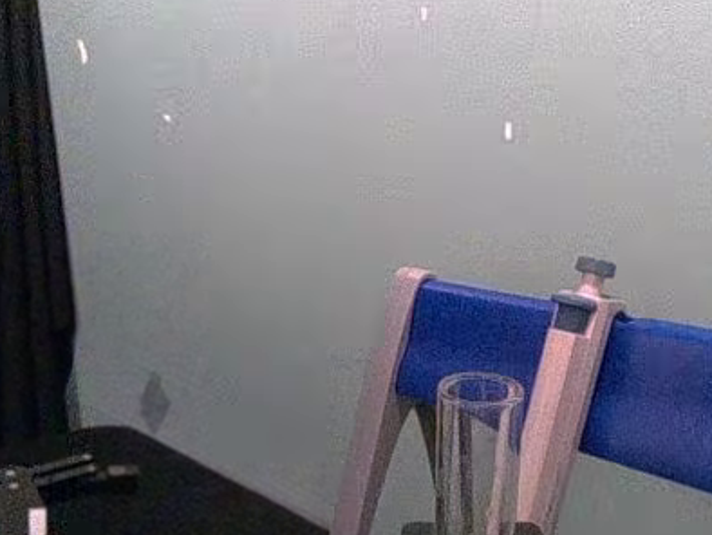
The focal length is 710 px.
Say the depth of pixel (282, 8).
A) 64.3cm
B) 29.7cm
A
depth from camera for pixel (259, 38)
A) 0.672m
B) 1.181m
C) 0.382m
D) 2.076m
A
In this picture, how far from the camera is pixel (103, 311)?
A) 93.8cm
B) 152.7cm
A
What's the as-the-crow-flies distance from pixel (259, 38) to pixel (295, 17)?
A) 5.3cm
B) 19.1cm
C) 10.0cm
A
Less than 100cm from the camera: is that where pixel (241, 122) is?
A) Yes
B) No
A
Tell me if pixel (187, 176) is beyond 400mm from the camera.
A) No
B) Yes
B
